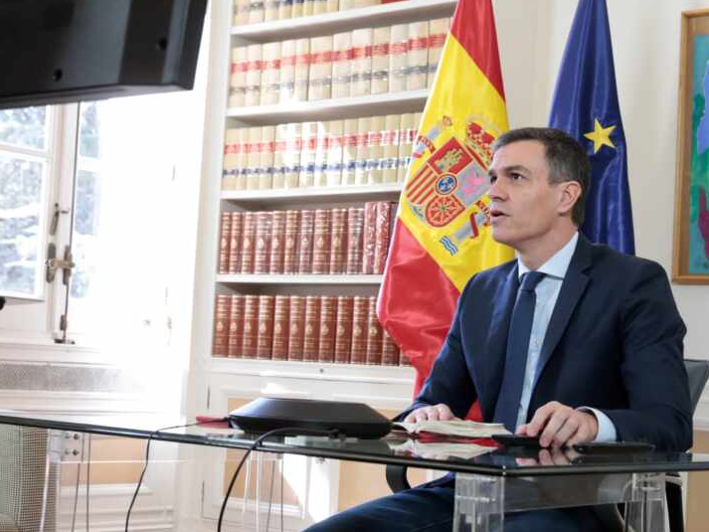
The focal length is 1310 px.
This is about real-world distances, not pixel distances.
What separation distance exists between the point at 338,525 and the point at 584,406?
0.49m

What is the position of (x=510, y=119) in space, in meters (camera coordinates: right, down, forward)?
(0.51, -0.48, 4.31)

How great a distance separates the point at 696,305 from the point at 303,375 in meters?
1.40

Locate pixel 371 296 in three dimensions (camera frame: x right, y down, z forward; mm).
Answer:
(59, 107, 4518)

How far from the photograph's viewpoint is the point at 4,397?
4745mm

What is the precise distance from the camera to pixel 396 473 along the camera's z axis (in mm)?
2448

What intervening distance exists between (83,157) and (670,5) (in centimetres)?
242

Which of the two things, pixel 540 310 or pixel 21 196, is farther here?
pixel 21 196

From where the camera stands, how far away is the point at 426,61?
4396mm

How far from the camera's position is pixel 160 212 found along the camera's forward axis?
536cm

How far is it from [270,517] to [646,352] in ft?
3.17

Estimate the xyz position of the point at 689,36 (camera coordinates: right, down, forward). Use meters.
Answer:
(1.04, -0.71, 4.06)

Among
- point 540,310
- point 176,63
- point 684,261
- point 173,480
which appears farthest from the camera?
point 173,480

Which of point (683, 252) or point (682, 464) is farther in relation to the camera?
point (683, 252)

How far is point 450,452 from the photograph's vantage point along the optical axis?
1633 millimetres

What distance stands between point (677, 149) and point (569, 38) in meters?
0.48

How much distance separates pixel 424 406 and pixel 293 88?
250 cm

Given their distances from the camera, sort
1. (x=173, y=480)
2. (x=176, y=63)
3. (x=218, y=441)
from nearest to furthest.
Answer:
(x=176, y=63)
(x=218, y=441)
(x=173, y=480)

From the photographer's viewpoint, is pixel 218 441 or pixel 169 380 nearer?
pixel 218 441

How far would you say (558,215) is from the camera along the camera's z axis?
99.1 inches

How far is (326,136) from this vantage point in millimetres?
4648

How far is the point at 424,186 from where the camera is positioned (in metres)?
4.10

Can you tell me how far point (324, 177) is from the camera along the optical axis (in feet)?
15.2
